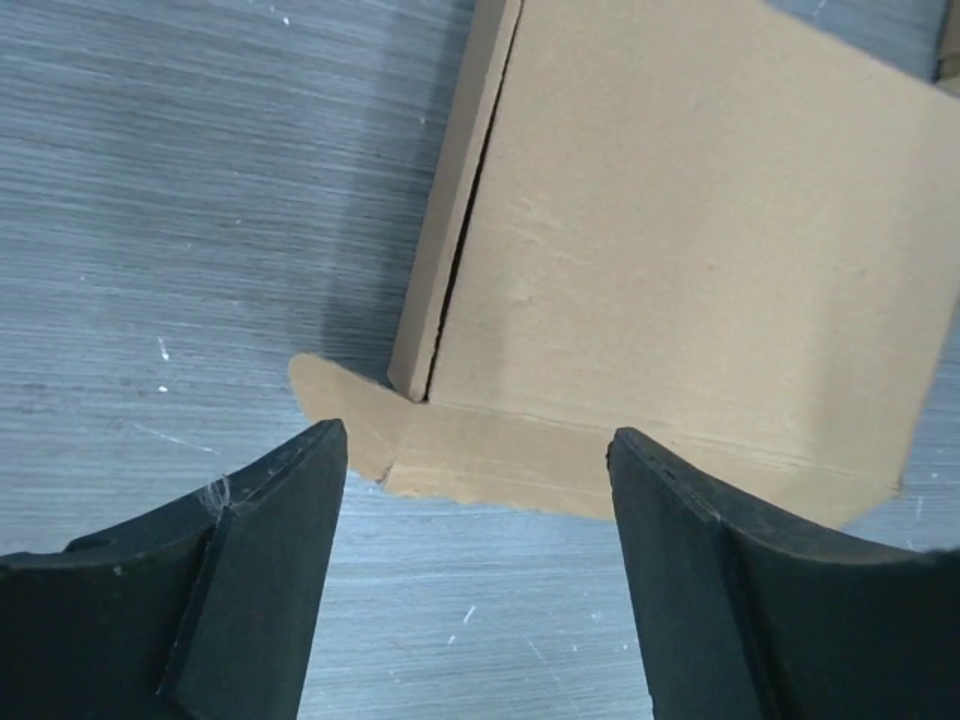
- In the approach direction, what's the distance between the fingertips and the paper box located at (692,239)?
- 0.109 metres
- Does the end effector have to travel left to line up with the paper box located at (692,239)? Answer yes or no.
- No
